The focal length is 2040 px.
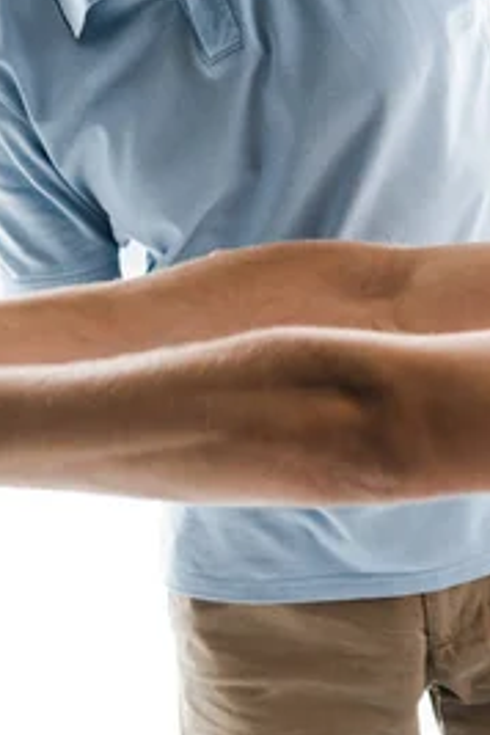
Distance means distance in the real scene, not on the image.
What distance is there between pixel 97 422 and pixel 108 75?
0.76 meters

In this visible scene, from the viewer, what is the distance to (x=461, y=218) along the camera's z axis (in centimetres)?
193

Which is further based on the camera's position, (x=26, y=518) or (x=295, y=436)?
(x=26, y=518)

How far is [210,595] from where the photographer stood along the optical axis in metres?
2.06

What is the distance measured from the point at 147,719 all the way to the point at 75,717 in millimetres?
104

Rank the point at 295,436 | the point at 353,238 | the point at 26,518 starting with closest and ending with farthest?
the point at 295,436 → the point at 353,238 → the point at 26,518

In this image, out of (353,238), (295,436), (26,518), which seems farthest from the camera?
(26,518)

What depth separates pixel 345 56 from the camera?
1876 mm

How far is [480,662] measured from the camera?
2.03 m

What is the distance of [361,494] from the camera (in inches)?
46.7

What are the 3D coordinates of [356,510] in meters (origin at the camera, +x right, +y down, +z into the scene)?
(0.10, 0.13, 1.93)

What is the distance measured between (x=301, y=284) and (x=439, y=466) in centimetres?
55

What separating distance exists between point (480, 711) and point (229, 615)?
0.88 feet

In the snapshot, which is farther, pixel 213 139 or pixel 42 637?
pixel 42 637

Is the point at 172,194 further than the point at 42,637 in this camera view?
No

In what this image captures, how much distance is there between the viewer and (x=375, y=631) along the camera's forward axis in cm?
202

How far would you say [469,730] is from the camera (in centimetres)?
209

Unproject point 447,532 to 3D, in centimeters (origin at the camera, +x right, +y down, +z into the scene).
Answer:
(19, 16, 197)

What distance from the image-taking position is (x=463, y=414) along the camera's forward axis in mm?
1149

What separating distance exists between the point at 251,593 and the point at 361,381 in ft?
2.93

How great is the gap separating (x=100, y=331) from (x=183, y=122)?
0.29 meters

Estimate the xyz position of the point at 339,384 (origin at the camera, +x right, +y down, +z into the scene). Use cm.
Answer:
(5, 1, 117)

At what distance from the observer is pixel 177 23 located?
6.23ft
